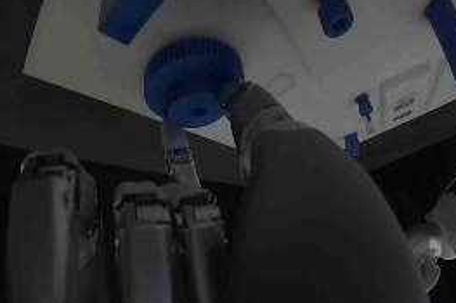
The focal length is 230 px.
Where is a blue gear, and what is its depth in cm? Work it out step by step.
Position in the image: (184, 82)
Endpoints: (168, 118), (212, 40)
Size in the image = √((212 − 168)² + (118 − 40)²) = 90 px
Actual size ≈ 4.4 cm
Depth = focal length × actual size ÷ size in the image = 230 × 4.4 ÷ 90 = 11.2 cm
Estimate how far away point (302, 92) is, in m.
0.179
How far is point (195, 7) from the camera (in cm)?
9.5
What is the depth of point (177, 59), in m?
0.107
